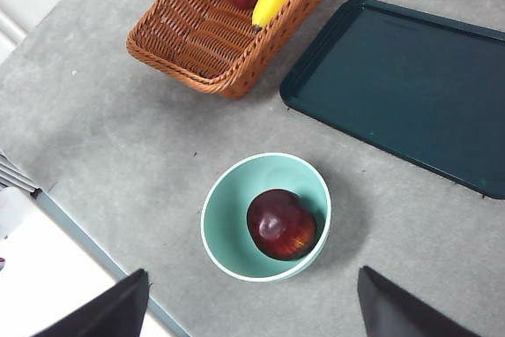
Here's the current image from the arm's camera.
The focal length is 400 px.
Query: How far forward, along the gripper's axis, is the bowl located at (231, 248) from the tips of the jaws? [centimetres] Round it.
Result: 23
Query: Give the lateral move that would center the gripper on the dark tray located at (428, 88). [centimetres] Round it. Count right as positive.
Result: +18
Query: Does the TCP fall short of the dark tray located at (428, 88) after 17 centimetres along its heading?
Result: yes
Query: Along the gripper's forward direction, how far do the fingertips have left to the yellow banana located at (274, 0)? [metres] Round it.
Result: 0.40
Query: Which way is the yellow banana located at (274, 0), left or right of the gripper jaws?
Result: right
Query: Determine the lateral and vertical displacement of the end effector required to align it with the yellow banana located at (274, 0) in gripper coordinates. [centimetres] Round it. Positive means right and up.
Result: +2, +10
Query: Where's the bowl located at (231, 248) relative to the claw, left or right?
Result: left
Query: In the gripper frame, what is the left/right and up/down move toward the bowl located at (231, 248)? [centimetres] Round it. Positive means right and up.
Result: -2, -12
